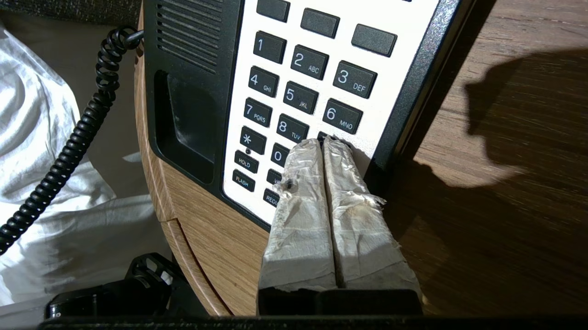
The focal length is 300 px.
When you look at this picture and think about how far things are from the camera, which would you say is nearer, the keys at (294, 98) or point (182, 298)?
Looks like the keys at (294, 98).
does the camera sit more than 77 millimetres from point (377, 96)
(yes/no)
yes
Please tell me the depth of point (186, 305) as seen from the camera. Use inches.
Point (186, 305) sits about 21.0 inches away.
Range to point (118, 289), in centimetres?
49.7 centimetres or so.
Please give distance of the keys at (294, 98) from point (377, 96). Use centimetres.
I get 3.5 centimetres.
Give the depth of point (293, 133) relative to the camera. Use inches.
5.1 inches or so.
